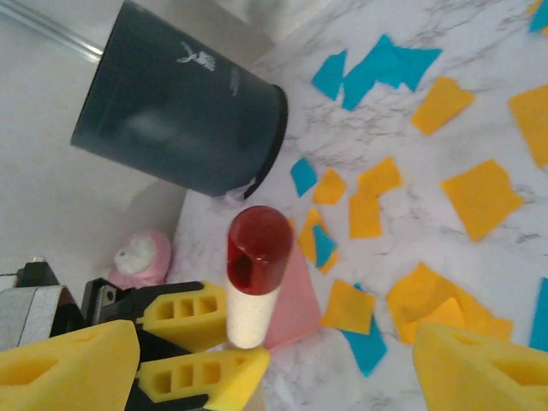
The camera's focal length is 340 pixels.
Seen from the camera, the pink dustpan at column 295, row 312 lies at a depth of 15.4 in.
The z-distance from the camera to the brush at column 259, row 248 is 4.5 in.
Between the spot at column 402, row 169 and the spot at column 300, row 309, the lens is nearest to the spot at column 402, row 169.
Between the spot at column 26, row 249 and the spot at column 495, row 100, the lens is nearest to the spot at column 495, row 100.
In this image, the depth of the spot at column 314, row 36 is roughly 21.6 in.
As far as I can tell, the spot at column 272, row 269 is 4.7 in from the camera.
